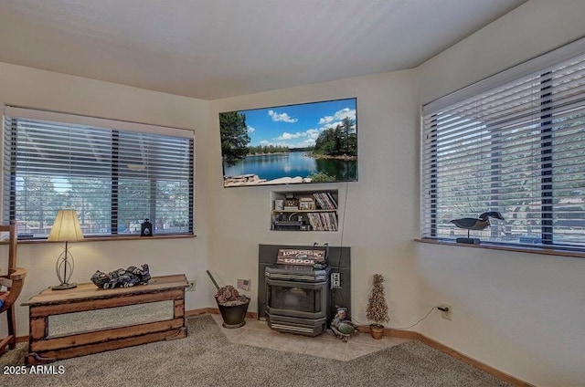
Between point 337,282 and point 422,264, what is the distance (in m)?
0.80

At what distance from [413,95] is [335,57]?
83 cm

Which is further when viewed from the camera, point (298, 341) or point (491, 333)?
point (298, 341)

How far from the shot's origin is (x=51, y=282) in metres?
2.74

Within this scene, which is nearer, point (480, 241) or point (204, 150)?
point (480, 241)

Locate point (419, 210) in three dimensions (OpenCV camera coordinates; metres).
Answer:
(1.15, 0.15, 2.68)

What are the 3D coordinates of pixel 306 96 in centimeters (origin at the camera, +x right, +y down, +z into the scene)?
(15, -103, 312)

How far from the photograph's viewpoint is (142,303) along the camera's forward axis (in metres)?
2.59

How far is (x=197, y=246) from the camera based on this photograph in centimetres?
340

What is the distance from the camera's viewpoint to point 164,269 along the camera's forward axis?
3219 millimetres

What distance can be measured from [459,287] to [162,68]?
3.13m

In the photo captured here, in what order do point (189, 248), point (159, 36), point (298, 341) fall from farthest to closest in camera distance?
point (189, 248), point (298, 341), point (159, 36)

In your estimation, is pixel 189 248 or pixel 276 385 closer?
pixel 276 385

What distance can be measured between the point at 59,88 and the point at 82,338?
227cm

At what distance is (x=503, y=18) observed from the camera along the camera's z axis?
6.61 feet

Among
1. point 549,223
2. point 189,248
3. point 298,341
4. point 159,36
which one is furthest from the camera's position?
point 189,248

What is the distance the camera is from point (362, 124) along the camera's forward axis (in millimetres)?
2916

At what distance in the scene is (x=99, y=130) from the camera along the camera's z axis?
9.93 feet

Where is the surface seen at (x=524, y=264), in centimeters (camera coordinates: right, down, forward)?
(147, 45, 188)

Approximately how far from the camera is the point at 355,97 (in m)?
2.93

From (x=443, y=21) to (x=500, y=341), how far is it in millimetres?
2235

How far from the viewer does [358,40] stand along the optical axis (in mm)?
2270

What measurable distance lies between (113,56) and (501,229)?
3.31 metres
